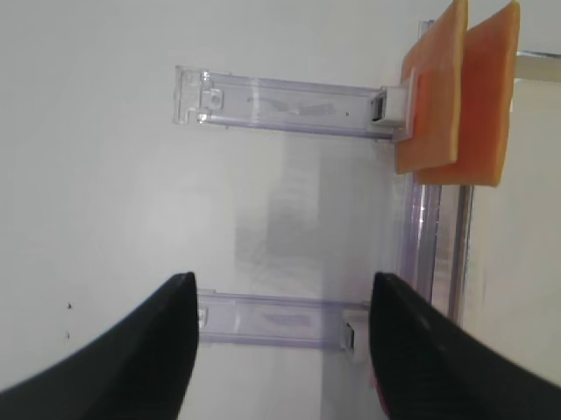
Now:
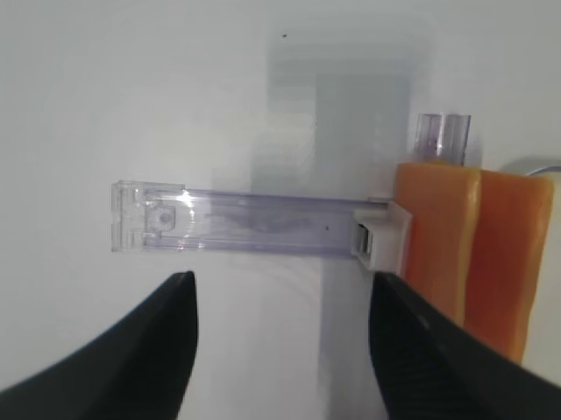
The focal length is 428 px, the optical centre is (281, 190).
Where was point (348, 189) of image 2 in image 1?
[365, 80]
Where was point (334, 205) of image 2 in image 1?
[353, 93]
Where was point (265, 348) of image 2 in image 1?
[293, 217]
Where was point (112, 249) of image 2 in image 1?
[172, 120]
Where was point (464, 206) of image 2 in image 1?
[456, 20]
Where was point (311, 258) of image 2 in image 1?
[333, 139]
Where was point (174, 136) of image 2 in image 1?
[227, 32]
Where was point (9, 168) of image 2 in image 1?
[94, 52]
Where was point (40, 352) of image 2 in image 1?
[103, 211]
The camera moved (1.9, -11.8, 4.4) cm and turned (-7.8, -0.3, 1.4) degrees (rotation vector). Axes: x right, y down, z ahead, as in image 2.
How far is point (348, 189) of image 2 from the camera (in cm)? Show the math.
Match in image 1: (365, 80)
Lens distortion: small
With the camera's turn undone = (365, 80) rotated by (7.8, 0.3, -1.4) degrees = (368, 13)
Parallax in y = 13 - 189 = -176 px
Pixels from centre = 13 - 190 = -177 px
Depth = (focal length * move down - pixels from centre * move ahead) / parallax = (428 * (-11.8) - (-177) * 4.4) / (-176) = (-5050.4 - (-778.8)) / (-176) = -4271.6 / (-176) = 24.3 cm
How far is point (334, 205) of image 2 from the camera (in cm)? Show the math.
Match in image 1: (353, 93)
Lens distortion: small
With the camera's turn undone = (353, 93) rotated by (7.8, 0.3, -1.4) degrees = (355, 27)
Parallax in y = 27 - 205 = -178 px
Pixels from centre = 27 - 190 = -163 px
Depth = (focal length * move down - pixels from centre * move ahead) / parallax = (428 * (-11.8) - (-163) * 4.4) / (-178) = (-5050.4 - (-717.2)) / (-178) = -4333.2 / (-178) = 24.3 cm
